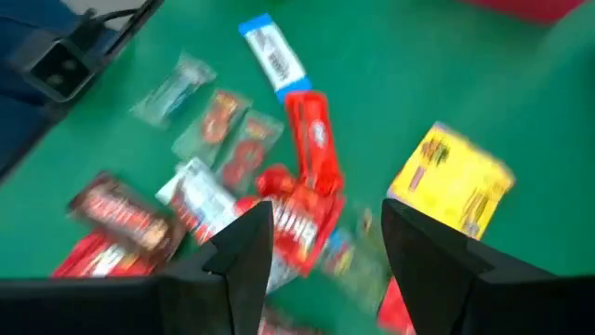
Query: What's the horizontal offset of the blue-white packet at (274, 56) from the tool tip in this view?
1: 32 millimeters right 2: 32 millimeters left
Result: 2: 32 millimeters left
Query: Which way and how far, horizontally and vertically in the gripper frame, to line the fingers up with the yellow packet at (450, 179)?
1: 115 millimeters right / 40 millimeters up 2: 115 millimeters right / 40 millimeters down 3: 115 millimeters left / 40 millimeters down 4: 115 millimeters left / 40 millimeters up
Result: 2: 115 millimeters right / 40 millimeters down
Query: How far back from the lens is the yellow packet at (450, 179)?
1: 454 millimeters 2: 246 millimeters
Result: 2: 246 millimeters
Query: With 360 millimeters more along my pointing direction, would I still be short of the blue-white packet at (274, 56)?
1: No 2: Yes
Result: 1: No
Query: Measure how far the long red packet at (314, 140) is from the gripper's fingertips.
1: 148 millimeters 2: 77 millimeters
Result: 1: 148 millimeters
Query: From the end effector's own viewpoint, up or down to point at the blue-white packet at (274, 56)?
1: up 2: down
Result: 1: up
